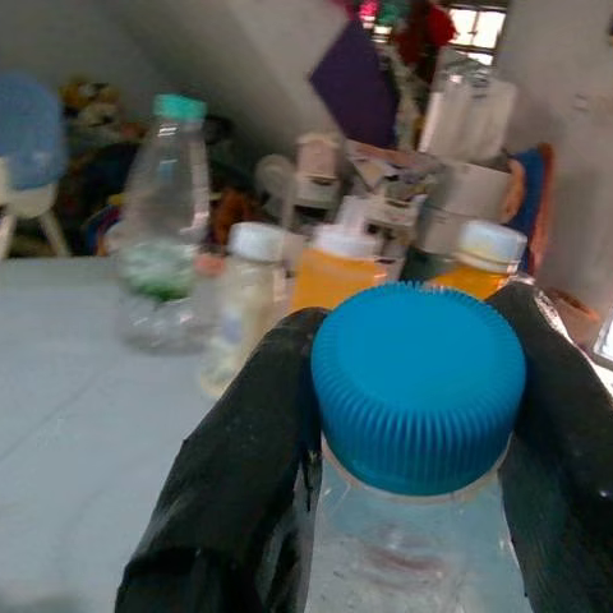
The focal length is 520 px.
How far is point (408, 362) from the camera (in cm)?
6.9
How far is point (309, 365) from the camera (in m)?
0.072
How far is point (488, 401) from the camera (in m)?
0.065
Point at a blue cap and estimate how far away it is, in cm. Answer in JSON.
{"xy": [419, 367], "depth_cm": 6.8}
